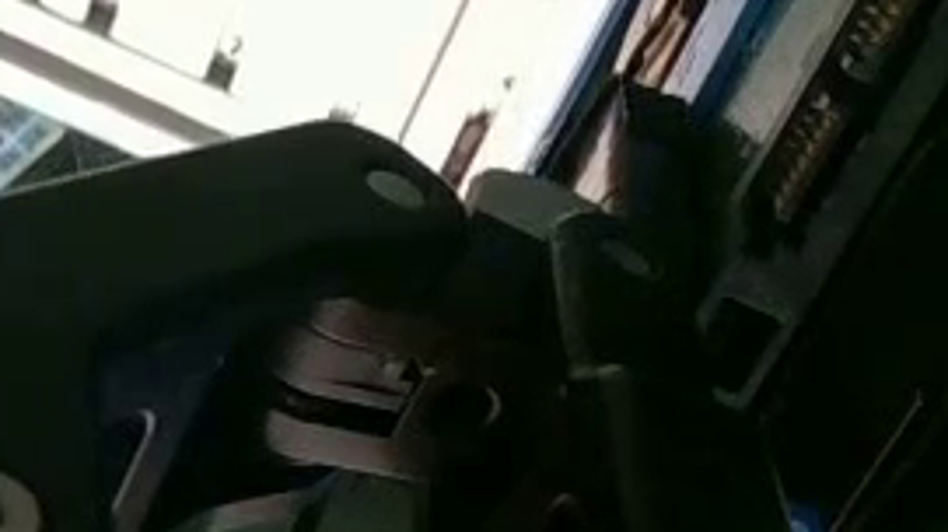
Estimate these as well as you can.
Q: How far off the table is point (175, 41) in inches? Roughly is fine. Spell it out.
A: Zero inches
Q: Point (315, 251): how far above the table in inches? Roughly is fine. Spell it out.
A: Thirteen inches
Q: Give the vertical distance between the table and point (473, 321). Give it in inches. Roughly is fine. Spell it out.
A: Thirteen inches
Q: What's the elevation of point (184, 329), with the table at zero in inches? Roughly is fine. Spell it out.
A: Thirteen inches
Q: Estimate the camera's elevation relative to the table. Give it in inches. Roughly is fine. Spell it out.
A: Sixteen inches
